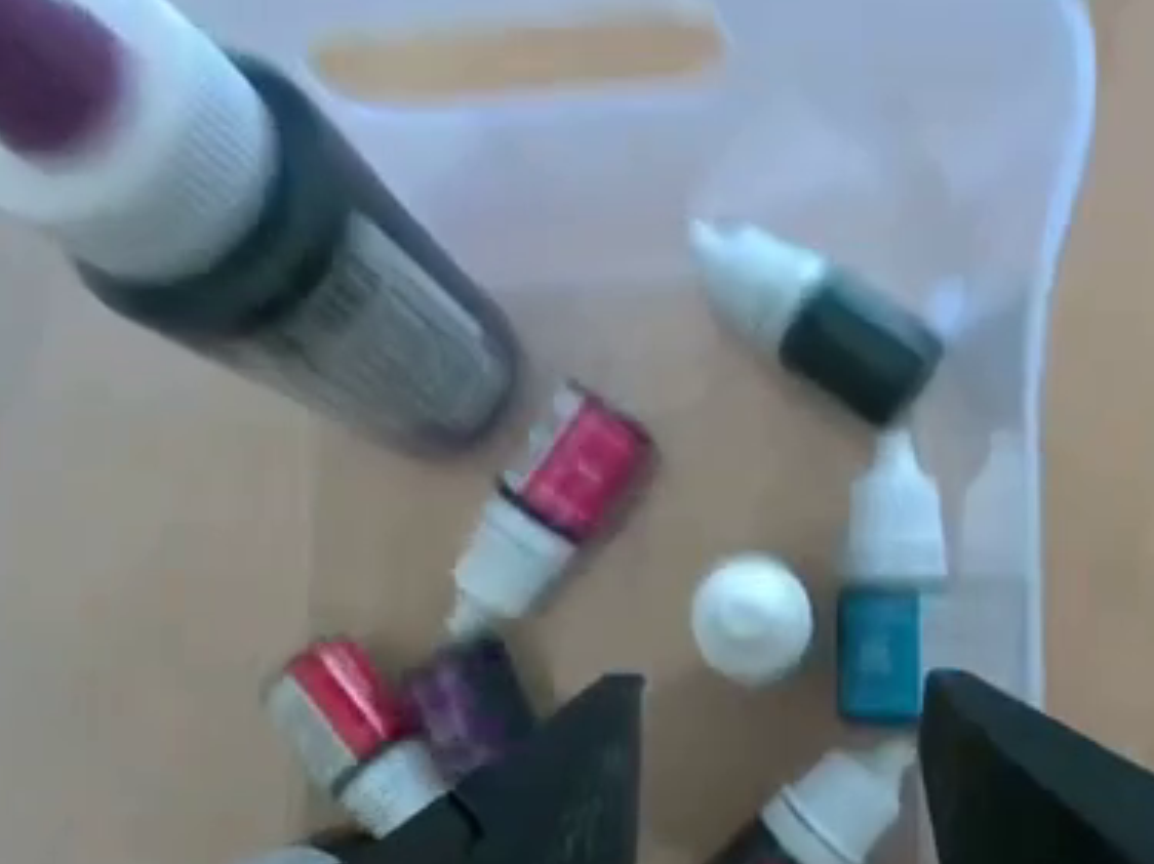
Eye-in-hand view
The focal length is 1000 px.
Input: Measure longest side of the blue bottle. Use a full sentence.
Output: Along its longest axis, the blue bottle measures 48 mm.
Input: How far into the scene is the purple cap at x=13, y=50, counting from the camera? Use a full sentence.
Output: The distance between the lens and the purple cap at x=13, y=50 is 88 mm.
Input: Measure the blue bottle at x=893, y=548 to the purple cap at x=13, y=50, straight line. Use a full sentence.
Output: The 3D distance between the blue bottle at x=893, y=548 and the purple cap at x=13, y=50 comes to 129 mm.
Input: narrower than 30 mm, the blue bottle? Yes or no?
Output: Yes
Input: distance camera the blue bottle
Use a full sentence.
Output: The estimated depth of the blue bottle from the camera is 163 mm.
